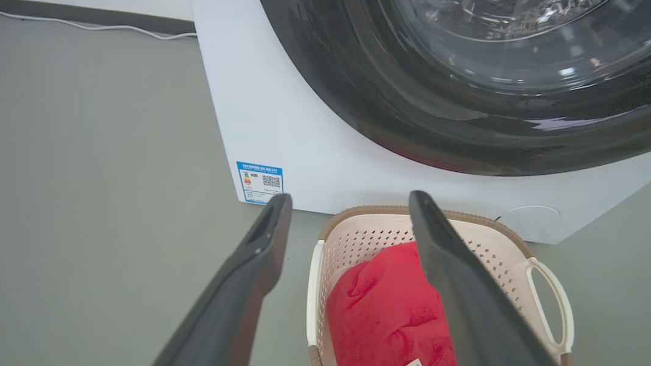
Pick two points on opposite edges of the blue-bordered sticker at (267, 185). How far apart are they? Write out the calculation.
True size ≈ 7.2 cm
Edges: (241, 181), (282, 188)
Apparent size = √((282 − 241)² + (188 − 181)²) = 42 px
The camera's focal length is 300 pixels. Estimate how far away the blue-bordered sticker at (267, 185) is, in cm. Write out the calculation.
Depth = focal length × true size / apparent size = 300 × 7.2 / 42 = 51.4 cm
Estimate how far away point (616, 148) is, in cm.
31.4
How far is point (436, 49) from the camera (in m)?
0.297
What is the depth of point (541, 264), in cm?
39.2
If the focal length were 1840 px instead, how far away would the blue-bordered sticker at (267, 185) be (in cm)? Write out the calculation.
Depth = focal length × true size / apparent size = 1840 × 7.2 / 42 = 315.4 cm
